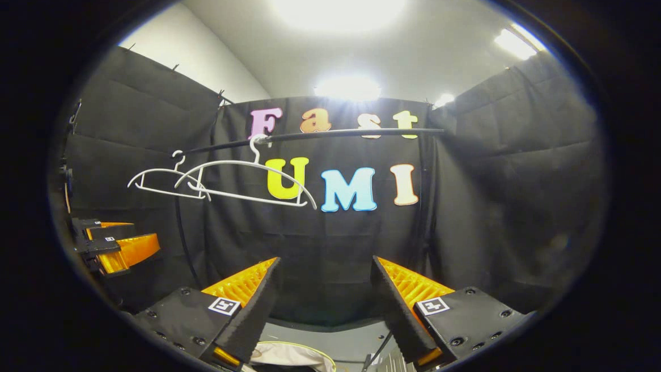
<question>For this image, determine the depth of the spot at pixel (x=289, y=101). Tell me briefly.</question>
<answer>About 130.0 cm from the camera.</answer>
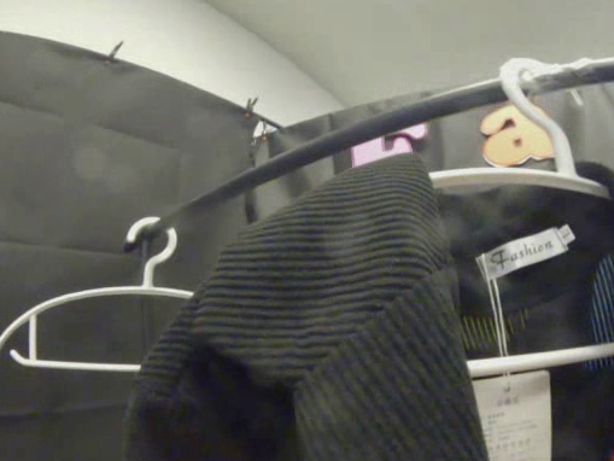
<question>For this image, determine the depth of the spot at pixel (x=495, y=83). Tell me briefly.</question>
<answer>About 22.9 cm from the camera.</answer>
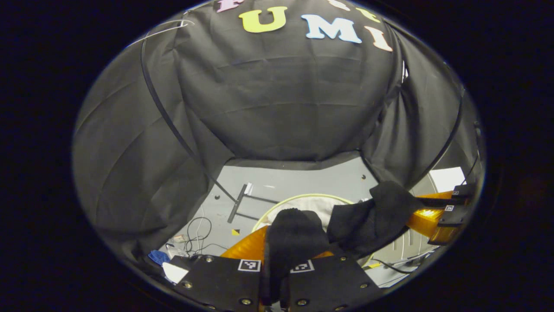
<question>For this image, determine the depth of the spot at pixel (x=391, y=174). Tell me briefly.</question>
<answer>About 59.3 cm from the camera.</answer>
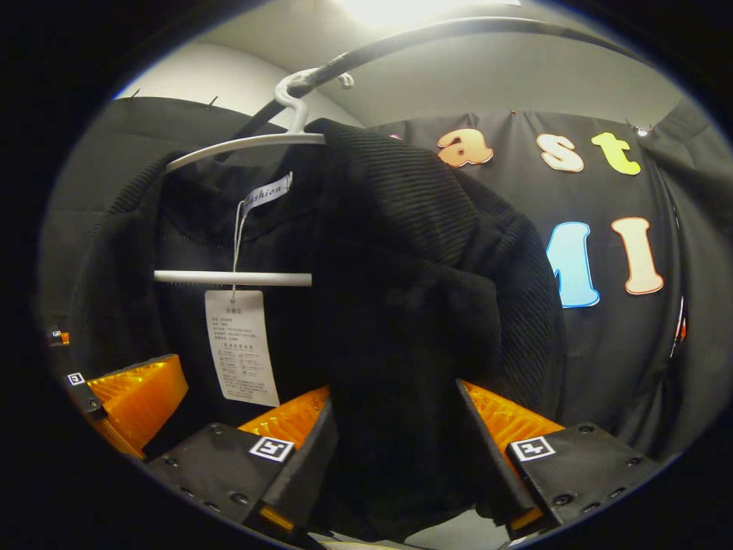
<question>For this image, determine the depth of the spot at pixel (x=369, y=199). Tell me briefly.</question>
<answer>About 11.0 cm from the camera.</answer>
